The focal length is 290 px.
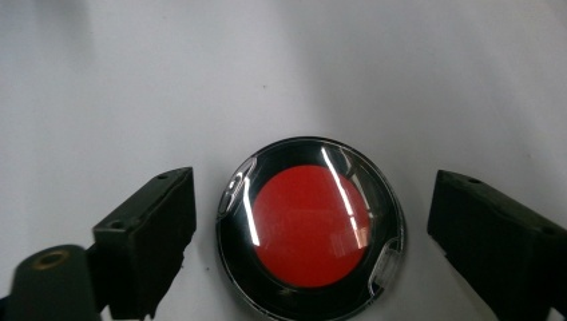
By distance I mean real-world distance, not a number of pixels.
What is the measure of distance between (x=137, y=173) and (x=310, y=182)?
6.8 centimetres

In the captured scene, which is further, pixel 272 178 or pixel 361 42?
pixel 361 42

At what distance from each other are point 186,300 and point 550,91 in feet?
0.529

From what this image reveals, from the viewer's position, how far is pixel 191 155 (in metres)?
0.114

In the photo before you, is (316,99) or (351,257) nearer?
(351,257)

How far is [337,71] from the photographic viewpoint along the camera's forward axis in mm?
122

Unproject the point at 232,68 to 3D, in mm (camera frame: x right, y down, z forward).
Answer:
(-22, -39, 124)

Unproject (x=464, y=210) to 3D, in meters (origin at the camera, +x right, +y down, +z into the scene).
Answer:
(0.046, 0.013, 0.073)

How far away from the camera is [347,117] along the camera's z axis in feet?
0.381

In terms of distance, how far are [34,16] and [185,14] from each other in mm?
71

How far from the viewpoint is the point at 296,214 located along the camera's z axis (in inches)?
3.91

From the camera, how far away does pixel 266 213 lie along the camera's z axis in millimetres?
100

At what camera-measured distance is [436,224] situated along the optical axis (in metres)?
0.085

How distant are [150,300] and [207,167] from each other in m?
0.057

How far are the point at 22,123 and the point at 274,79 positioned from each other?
10.7cm

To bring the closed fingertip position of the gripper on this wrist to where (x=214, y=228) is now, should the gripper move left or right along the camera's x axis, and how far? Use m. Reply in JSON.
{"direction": "left", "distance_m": 0.034}

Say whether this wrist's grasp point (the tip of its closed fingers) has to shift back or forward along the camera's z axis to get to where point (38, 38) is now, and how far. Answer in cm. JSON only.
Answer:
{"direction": "forward", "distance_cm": 1.9}

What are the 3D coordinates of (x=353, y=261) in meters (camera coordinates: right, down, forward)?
(0.023, 0.033, 0.095)

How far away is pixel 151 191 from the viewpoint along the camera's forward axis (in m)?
0.072

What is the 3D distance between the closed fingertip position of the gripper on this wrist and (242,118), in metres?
0.035

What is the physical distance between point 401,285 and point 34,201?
0.462 feet

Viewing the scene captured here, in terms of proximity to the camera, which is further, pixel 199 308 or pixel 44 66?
pixel 44 66

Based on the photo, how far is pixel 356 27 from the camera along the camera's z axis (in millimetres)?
127

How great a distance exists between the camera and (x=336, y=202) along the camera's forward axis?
10.0cm

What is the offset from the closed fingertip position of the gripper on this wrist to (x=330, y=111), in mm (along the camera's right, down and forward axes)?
(10, -26, 5)
